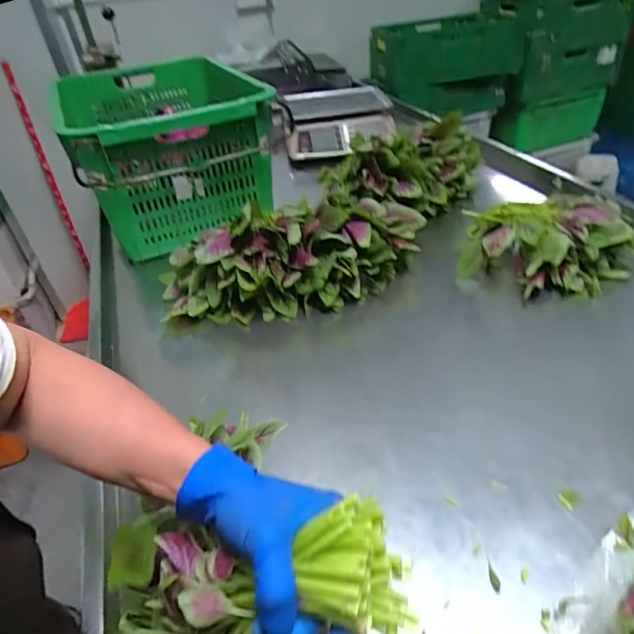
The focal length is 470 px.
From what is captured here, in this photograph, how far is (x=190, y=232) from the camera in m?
1.02

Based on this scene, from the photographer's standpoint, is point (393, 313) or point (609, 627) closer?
point (609, 627)

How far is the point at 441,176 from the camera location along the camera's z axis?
3.444 ft

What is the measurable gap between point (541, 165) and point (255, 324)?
2.680 feet

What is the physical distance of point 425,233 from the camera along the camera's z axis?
3.508ft

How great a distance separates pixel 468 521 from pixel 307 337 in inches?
15.56

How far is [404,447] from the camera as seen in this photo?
0.60 m

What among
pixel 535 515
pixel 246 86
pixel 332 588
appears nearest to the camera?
pixel 332 588

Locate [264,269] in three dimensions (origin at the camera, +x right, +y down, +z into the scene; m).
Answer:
(-0.087, -0.078, 0.769)

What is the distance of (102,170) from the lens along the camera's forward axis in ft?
2.84

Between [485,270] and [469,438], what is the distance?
420 millimetres

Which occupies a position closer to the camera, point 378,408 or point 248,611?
point 248,611

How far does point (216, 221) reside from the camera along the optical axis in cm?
102.6

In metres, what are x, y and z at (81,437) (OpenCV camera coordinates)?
(-0.171, 0.088, 0.341)

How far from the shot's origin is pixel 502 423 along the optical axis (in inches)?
24.41

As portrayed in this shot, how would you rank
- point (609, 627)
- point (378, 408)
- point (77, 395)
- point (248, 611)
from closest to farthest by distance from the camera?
1. point (248, 611)
2. point (77, 395)
3. point (609, 627)
4. point (378, 408)

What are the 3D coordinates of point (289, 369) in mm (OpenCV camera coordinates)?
(-44, 86, 759)

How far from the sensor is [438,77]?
168.6cm

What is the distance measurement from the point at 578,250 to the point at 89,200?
1.63 m

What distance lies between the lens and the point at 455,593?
0.47m

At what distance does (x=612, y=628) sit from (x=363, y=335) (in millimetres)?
488

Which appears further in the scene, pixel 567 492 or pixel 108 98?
pixel 108 98

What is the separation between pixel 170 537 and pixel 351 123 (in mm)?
1232
